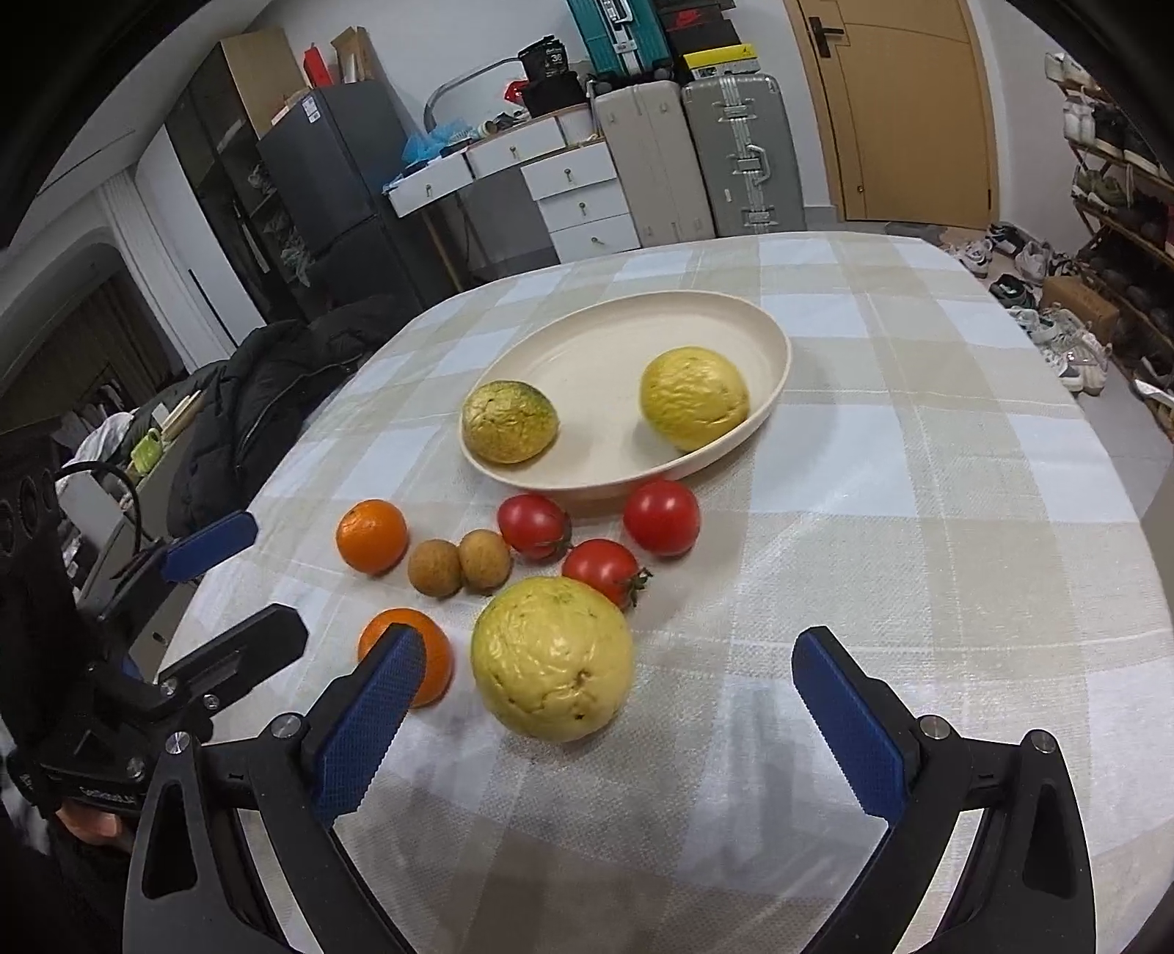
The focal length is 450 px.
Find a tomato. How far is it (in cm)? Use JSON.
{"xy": [662, 514], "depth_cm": 17.7}
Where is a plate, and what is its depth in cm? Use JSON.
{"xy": [588, 359], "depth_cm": 31.6}
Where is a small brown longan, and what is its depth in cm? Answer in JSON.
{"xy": [434, 564], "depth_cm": 20.1}
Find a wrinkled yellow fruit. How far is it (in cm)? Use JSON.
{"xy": [695, 398], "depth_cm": 19.6}
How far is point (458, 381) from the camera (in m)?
0.382
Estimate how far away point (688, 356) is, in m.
0.203
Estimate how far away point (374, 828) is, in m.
0.138
